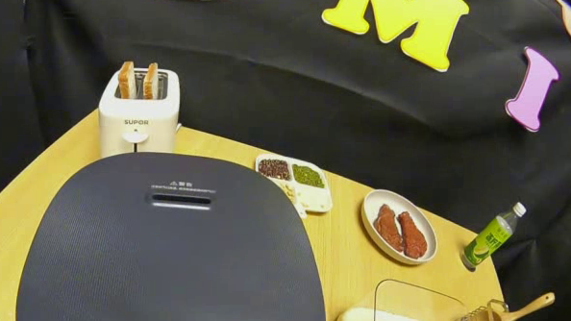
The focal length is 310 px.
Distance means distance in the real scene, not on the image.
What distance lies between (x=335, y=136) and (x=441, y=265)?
41.8cm

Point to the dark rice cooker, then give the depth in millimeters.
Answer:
[173,266], 164 millimeters

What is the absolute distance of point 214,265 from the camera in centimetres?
17.5

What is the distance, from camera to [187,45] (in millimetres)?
626

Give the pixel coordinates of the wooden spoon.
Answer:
[533, 307]

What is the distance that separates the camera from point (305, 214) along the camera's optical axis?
0.52m

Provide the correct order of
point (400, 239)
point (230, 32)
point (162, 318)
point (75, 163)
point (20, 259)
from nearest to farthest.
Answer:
point (162, 318) < point (20, 259) < point (75, 163) < point (400, 239) < point (230, 32)

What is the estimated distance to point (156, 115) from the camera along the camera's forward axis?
1.257 feet

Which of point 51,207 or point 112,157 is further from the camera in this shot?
point 112,157

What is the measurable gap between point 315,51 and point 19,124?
771 mm

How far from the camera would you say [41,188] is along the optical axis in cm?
37.7

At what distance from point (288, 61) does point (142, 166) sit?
0.52 meters

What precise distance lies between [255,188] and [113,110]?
252 mm

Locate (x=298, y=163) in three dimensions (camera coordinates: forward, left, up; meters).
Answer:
(0.650, -0.028, -0.007)

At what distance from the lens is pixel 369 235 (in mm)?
544

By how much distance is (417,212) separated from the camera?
642mm

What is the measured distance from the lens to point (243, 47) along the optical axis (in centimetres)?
64.0

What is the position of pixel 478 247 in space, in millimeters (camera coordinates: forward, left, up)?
(566, -444, -177)

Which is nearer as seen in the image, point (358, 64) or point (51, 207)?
point (51, 207)
